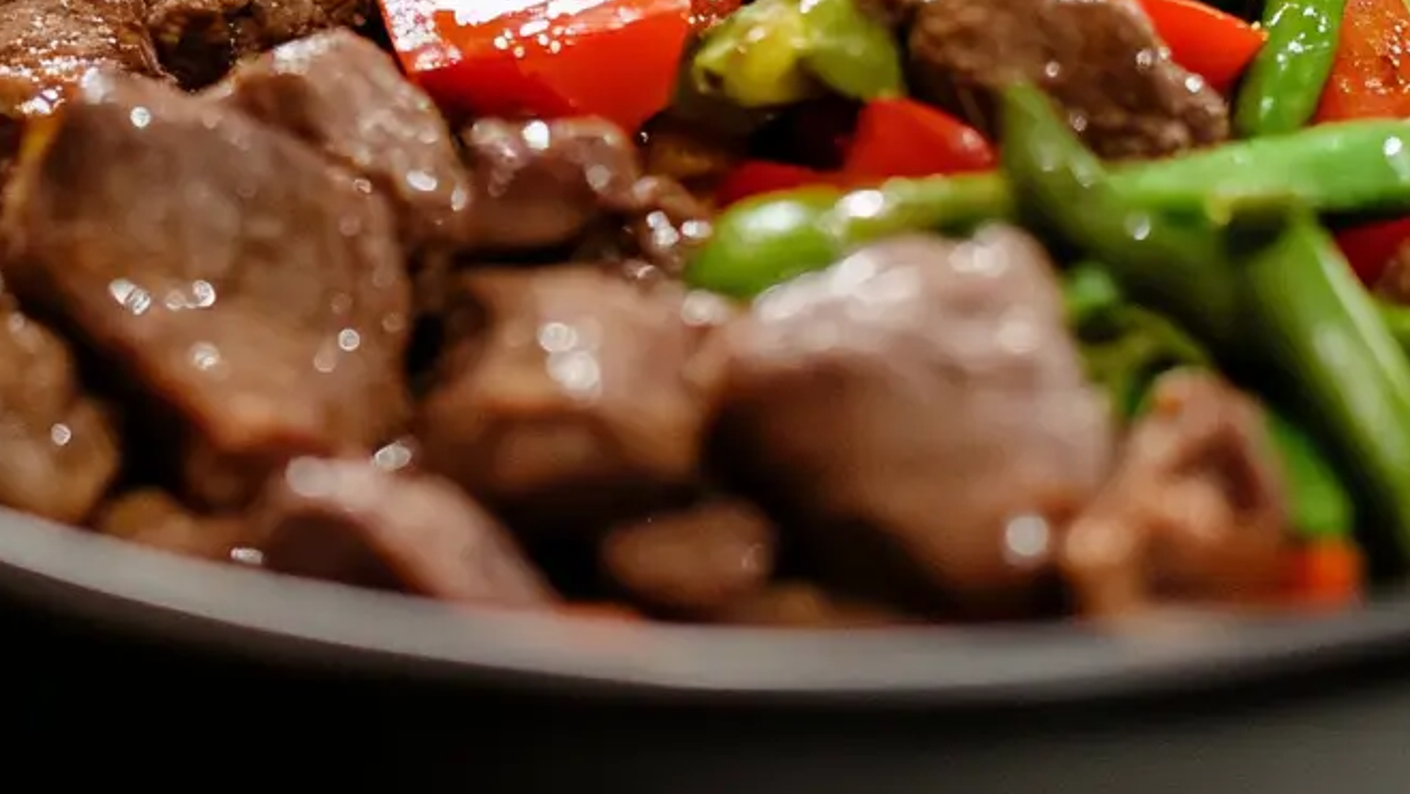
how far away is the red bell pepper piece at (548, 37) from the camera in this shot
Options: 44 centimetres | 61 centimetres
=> 44 centimetres
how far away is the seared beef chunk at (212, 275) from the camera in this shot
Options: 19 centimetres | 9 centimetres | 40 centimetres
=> 40 centimetres
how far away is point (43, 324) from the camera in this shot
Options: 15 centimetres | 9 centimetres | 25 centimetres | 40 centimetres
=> 40 centimetres
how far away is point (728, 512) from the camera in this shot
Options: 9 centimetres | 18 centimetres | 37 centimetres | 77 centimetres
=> 37 centimetres
